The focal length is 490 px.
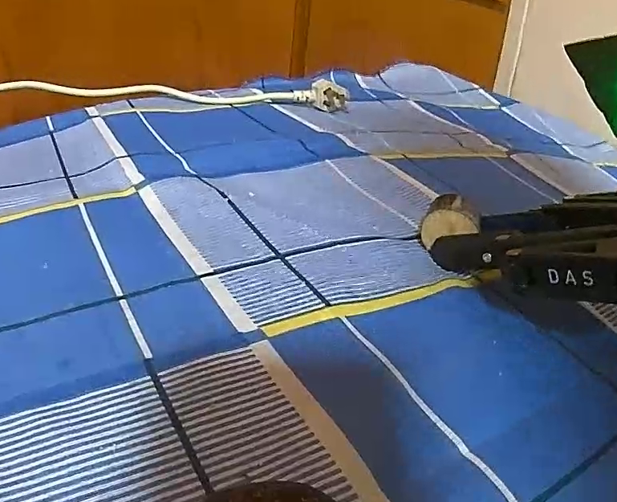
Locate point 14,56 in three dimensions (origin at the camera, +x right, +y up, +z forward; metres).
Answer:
(-0.271, 0.213, 0.400)

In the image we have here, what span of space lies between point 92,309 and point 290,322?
82 mm

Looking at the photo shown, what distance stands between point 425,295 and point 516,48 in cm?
69.3

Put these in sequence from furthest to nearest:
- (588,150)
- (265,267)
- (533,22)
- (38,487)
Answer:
(533,22)
(588,150)
(265,267)
(38,487)

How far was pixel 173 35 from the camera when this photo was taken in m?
0.484

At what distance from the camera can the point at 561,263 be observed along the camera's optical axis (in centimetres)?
17.6

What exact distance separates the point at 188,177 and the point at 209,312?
14.1 cm

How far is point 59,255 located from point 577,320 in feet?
0.854

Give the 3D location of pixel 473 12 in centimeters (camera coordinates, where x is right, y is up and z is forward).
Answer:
(25.5, 38.8, 68.1)

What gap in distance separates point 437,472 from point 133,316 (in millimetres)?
129

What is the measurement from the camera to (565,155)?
1.725 feet

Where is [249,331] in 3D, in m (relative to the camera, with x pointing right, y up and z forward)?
(-0.023, -0.031, 0.188)

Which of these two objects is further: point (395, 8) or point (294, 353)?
point (395, 8)

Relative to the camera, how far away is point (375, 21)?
0.604 m

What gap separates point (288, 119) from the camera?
444mm

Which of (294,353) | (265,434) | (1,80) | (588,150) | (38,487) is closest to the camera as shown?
(38,487)

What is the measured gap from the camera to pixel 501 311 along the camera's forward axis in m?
0.222

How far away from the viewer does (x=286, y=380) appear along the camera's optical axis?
0.543ft

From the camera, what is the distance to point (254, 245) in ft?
0.802

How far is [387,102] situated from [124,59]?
0.934 feet

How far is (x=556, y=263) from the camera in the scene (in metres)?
0.178

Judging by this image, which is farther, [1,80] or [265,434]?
[1,80]

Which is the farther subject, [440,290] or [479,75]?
[479,75]
